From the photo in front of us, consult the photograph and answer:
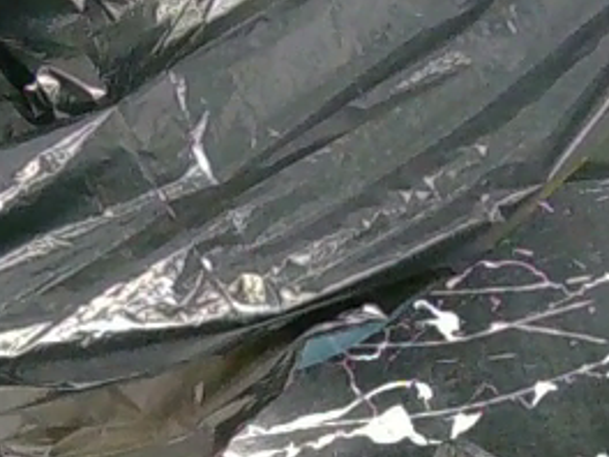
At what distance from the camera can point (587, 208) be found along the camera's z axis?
38.8 cm

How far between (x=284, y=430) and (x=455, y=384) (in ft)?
0.238

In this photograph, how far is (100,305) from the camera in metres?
0.105

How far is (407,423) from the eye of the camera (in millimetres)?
368

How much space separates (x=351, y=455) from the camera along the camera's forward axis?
0.366 meters

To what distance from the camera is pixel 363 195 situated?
0.107 meters

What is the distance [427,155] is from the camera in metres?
0.107

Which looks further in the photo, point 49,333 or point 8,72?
point 8,72

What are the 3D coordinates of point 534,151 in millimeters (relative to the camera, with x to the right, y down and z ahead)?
(25, -8, 104)

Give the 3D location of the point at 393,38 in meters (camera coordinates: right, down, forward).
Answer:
(0.011, -0.023, 0.116)

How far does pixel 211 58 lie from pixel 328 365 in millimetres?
272

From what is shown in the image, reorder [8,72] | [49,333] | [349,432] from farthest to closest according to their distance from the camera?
1. [349,432]
2. [8,72]
3. [49,333]

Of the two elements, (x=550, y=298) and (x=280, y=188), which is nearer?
(x=280, y=188)

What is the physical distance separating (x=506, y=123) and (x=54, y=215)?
5.4 centimetres

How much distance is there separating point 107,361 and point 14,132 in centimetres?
5.6

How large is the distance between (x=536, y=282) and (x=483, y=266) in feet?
0.073

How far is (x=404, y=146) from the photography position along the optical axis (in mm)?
108

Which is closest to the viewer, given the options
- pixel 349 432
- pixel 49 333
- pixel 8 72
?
pixel 49 333

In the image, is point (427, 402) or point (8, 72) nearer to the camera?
point (8, 72)

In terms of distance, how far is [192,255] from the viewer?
10.6cm

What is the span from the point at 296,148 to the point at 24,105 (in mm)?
99

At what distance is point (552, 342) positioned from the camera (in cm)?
37.4

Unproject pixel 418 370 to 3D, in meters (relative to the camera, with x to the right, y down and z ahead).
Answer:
(0.047, 0.059, 0.373)
